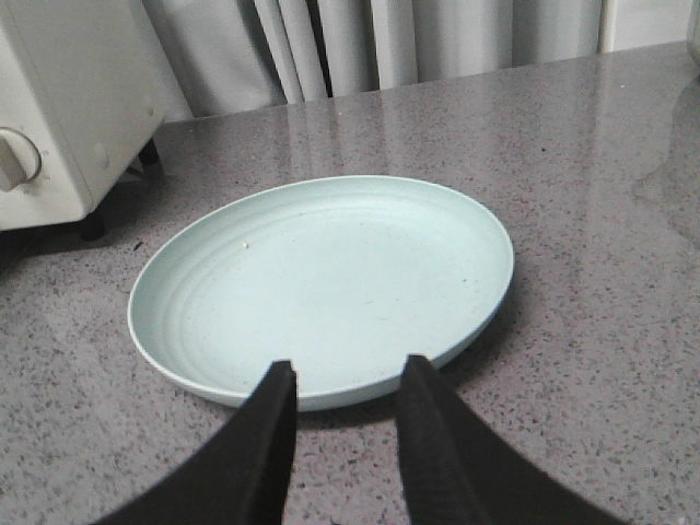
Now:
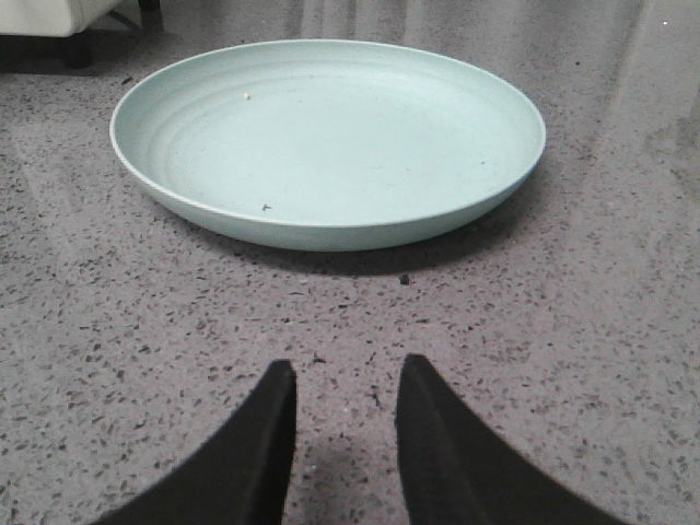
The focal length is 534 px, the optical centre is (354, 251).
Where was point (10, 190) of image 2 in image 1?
[47, 384]
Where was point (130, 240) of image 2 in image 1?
[156, 420]
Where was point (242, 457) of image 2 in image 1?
on the gripper
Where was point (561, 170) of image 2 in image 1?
[538, 273]
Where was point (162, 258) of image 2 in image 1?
[186, 435]
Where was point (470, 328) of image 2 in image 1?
hidden
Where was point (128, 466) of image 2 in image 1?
out of view
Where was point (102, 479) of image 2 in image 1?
out of view
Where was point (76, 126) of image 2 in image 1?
[98, 303]
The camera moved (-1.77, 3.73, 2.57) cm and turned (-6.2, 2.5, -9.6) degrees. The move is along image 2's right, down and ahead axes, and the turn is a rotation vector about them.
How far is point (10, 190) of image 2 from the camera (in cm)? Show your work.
In image 1: (47, 384)
Lens distortion: small
Without the rotation = (47, 384) rotated by (6.2, -2.5, 9.6) degrees = (7, 272)
Shift in y = 272 - 190 = 82 px
Pixels from centre = 272 - 251 = 21 px
Depth = (focal length * move down - pixels from centre * move ahead) / shift = (534 * 3.73 - 21 * 2.57) / 82 = (1991.82 - 53.97) / 82 = 1937.85 / 82 = 23.6 cm
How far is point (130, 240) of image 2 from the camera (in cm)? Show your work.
In image 1: (156, 420)
Lens distortion: small
Without the rotation = (156, 420) rotated by (6.2, -2.5, 9.6) degrees = (114, 324)
Shift in y = 324 - 240 = 84 px
Pixels from centre = 324 - 251 = 73 px
Depth = (focal length * move down - pixels from centre * move ahead) / shift = (534 * 3.73 - 73 * 2.57) / 84 = (1991.82 - 187.61) / 84 = 1804.21 / 84 = 21.5 cm
